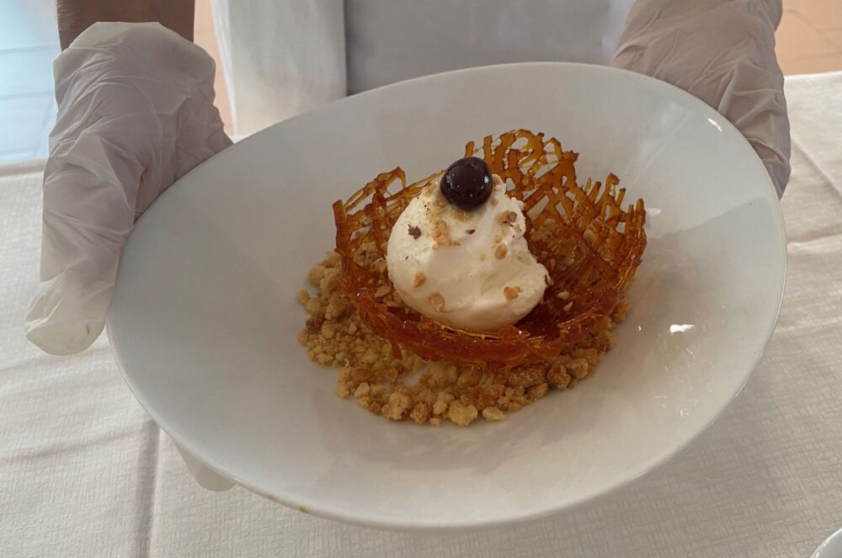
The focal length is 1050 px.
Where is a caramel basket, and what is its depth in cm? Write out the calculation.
Pixel: (551, 233)
Endpoints: (341, 276), (644, 236)
Size in the image = √((644 - 341)² + (276 - 236)²) = 306 px
True size ≈ 12.0 cm
Depth = focal length × true size / size in the image = 1050 × 12.0 / 306 = 41.2 cm
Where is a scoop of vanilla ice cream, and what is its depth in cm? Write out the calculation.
Pixel: (465, 261)
Endpoints: (392, 231), (542, 293)
Size in the image = √((542 - 392)² + (293 - 231)²) = 162 px
True size ≈ 6.1 cm
Depth = focal length × true size / size in the image = 1050 × 6.1 / 162 = 39.5 cm
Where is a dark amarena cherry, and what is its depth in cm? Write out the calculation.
Pixel: (467, 183)
Endpoints: (453, 204), (482, 160)
Size in the image = √((482 - 453)² + (204 - 160)²) = 53 px
True size ≈ 1.9 cm
Depth = focal length × true size / size in the image = 1050 × 1.9 / 53 = 37.6 cm
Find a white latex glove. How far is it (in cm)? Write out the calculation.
Pixel: (114, 164)
Endpoints: (48, 351), (159, 25)
Size in the image = √((159 - 48)² + (351 - 25)²) = 344 px
True size ≈ 13.2 cm
Depth = focal length × true size / size in the image = 1050 × 13.2 / 344 = 40.3 cm
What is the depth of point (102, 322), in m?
0.366
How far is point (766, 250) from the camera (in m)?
0.354
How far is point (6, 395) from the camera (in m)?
0.439
